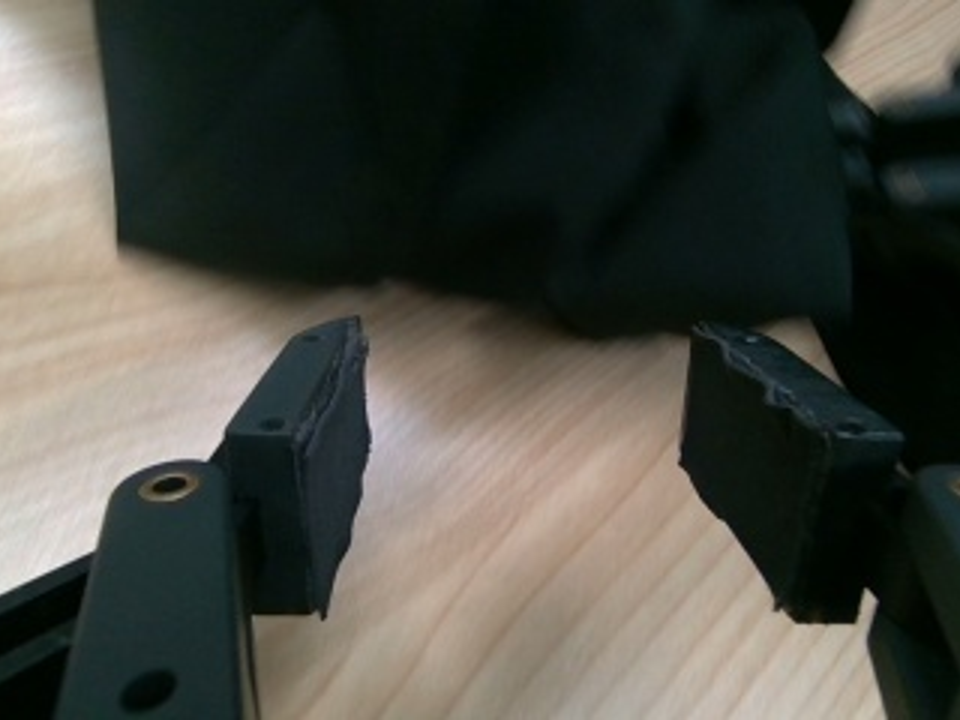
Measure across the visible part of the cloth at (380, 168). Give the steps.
True size ≈ 15.8 cm
Opposite edges: (115, 168), (838, 168)
Apparent size = 838 - 115 = 723 px
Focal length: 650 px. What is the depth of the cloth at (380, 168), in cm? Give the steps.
Distance from the camera = focal length * true size / apparent size = 650 * 15.8 / 723 = 14.2 cm
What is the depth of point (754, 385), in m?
0.08
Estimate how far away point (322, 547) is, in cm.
7.5
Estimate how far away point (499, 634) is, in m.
0.12
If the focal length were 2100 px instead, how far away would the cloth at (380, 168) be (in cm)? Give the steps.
Distance from the camera = focal length * true size / apparent size = 2100 * 15.8 / 723 = 45.9 cm
